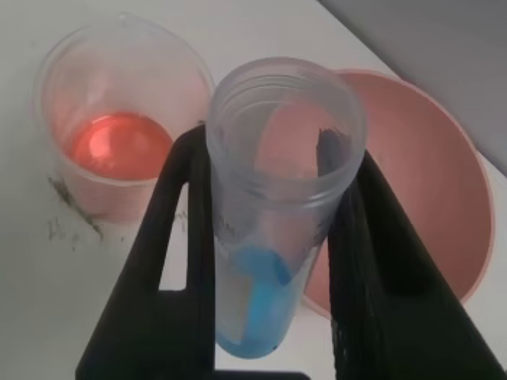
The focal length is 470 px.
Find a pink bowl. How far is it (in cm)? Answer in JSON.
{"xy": [419, 145], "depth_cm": 30.6}
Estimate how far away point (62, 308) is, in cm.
27.0
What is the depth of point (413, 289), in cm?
8.1
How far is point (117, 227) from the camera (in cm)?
29.0
